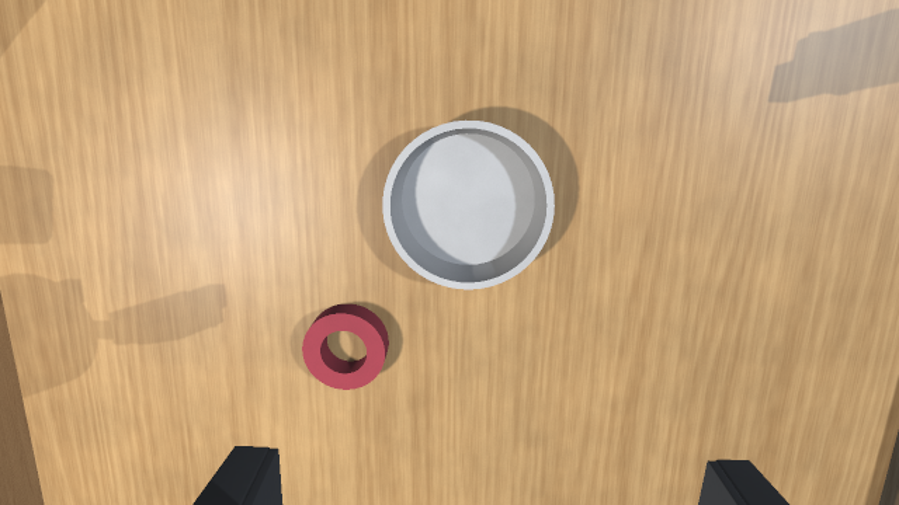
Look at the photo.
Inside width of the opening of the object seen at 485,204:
4 inches
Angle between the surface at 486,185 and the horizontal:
0°
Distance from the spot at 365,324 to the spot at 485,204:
4 inches
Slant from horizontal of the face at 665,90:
0°
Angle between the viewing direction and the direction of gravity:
15°
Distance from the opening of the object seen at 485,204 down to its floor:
1 inch
